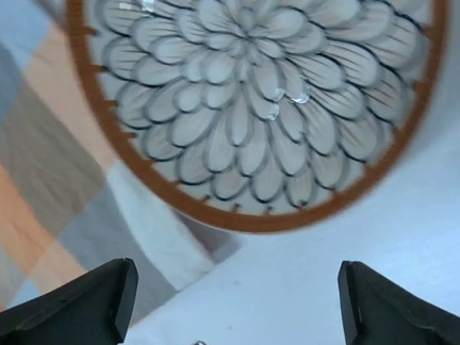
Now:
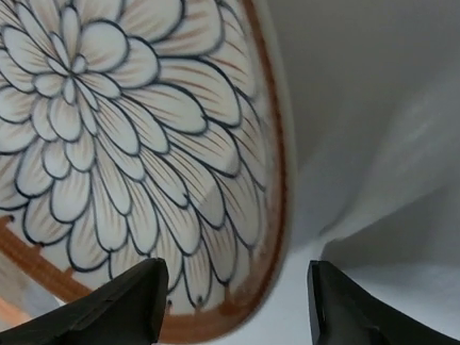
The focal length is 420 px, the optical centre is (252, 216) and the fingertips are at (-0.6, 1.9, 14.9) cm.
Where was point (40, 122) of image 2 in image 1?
[192, 67]
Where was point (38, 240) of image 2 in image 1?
[152, 155]
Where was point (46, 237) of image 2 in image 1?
[159, 155]
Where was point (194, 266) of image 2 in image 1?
[296, 182]
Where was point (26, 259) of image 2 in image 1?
[138, 168]
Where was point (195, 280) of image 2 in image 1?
[296, 190]
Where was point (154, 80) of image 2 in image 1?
[316, 52]
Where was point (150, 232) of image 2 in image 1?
[258, 160]
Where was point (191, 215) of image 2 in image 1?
[303, 148]
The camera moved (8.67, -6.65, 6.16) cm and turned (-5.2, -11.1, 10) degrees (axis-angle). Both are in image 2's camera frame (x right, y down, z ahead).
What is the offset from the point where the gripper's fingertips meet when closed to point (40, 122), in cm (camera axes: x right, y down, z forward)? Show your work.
Match in image 1: (192, 67)
Lens distortion: small
Corrected for the turn = (192, 67) rotated by (5.2, 11.1, -10) degrees = (244, 31)
Shift in x = 244 - 40 = 204 px
Pixels from centre = 244 - 252 = -8 px
Depth = (focal length · move right - pixels from centre · move ahead) / shift = (420 · 8.67 - (-8) · 6.16) / 204 = (3641.4 - (-49.28)) / 204 = 3690.68 / 204 = 18.1 cm
Right of the camera = (x - centre x) · depth / focal length = (40 - 252) · 18.1 / 420 = -9.1 cm
Down from the camera = (y - centre y) · depth / focal length = (122 - 216) · 18.1 / 420 = -4.1 cm
Offset = (right, down, depth) - fingertips = (-9.1, -4.1, 18.1) - (-0.6, 1.9, 14.9) = (-8.5, -6.0, 3.2) cm
If I closed now, would that point be between the fingertips? no
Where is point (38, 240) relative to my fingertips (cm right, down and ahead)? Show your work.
Match in image 1: (152, 155)
Lens distortion: small
Corrected for the turn = (152, 155) rotated by (5.2, 11.1, -10) degrees = (222, 129)
Shift in x = 222 - 38 = 184 px
Pixels from centre = 222 - 252 = -30 px
Depth = (focal length · move right - pixels from centre · move ahead) / shift = (420 · 8.67 - (-30) · 6.16) / 184 = (3641.4 - (-184.8)) / 184 = 3826.2 / 184 = 20.8 cm
Right of the camera = (x - centre x) · depth / focal length = (38 - 252) · 20.8 / 420 = -10.6 cm
Down from the camera = (y - centre y) · depth / focal length = (240 - 216) · 20.8 / 420 = 1.2 cm
Offset = (right, down, depth) - fingertips = (-10.6, 1.2, 20.8) - (-0.6, 1.9, 14.9) = (-10.0, -0.7, 5.9) cm
If I closed now, would that point be between the fingertips? no
